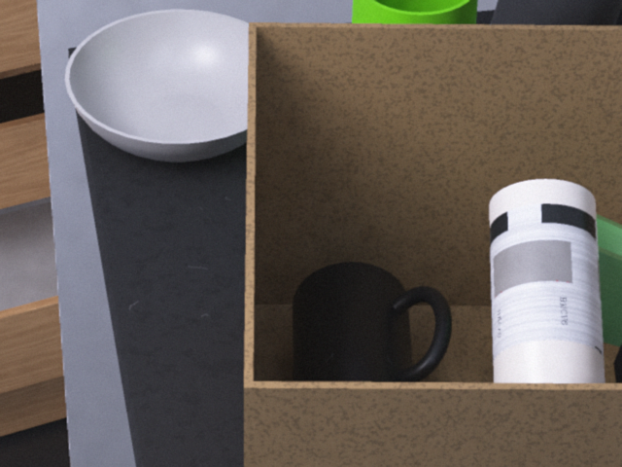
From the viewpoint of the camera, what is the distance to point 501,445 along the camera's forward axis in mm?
1059

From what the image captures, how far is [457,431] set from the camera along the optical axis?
1.05 metres

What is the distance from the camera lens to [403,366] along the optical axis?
127.0cm

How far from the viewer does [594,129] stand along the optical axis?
1.31m

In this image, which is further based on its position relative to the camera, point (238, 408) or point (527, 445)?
point (238, 408)

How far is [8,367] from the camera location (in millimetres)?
2455

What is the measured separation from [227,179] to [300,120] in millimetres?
206

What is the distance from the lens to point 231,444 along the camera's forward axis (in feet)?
4.29

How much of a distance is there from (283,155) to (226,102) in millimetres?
246

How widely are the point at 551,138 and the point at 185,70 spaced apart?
14.08 inches

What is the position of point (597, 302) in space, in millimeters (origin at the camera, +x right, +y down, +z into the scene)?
(153, 37, 1163)

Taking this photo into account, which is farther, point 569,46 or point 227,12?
point 227,12

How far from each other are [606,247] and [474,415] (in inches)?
11.46

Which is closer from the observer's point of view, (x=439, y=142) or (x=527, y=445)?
(x=527, y=445)

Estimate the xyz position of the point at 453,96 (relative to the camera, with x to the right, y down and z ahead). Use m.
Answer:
(0.084, -0.081, 1.291)

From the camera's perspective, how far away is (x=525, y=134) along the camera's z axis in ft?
4.30

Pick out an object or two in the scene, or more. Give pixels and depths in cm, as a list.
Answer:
- bottle [545, 284]: 115.2 cm

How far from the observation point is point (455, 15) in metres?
1.47
